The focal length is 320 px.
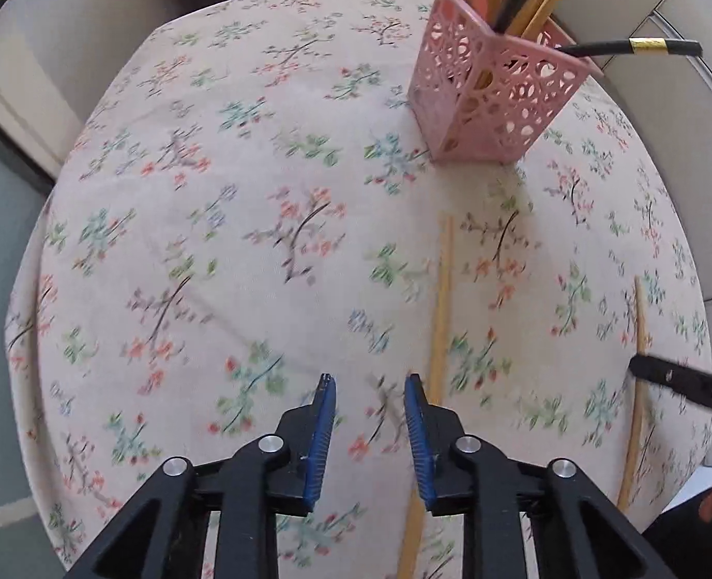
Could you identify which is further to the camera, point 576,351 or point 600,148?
point 600,148

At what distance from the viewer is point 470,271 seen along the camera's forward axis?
17.3 cm

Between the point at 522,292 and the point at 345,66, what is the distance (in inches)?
8.31

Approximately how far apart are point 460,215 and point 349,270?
0.250 ft

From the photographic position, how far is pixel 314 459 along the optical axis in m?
0.07

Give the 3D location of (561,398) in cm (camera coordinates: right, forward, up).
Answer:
(12.6, 15.9, -6.6)

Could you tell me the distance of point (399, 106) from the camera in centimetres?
20.0

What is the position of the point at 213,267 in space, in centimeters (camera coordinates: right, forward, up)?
(-7.7, 16.0, 1.2)

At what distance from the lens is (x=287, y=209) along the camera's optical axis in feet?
0.56

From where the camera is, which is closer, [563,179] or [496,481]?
[496,481]

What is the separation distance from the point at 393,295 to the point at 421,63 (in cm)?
15.1

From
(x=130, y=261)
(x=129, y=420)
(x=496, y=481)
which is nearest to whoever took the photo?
(x=496, y=481)

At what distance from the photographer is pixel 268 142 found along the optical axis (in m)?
0.18

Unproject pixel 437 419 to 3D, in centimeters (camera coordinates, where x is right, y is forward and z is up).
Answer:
(2.3, 8.5, -3.8)

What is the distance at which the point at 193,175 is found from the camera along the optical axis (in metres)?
0.17

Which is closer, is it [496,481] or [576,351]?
[496,481]

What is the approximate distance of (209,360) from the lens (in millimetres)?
149

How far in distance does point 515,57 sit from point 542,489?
0.16m

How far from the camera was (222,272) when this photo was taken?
0.16 meters

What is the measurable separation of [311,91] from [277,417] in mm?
211

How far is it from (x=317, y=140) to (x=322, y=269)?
87 millimetres

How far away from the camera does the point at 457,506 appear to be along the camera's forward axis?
0.06 metres

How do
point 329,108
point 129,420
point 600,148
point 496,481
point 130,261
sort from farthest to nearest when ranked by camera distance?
1. point 600,148
2. point 329,108
3. point 130,261
4. point 129,420
5. point 496,481
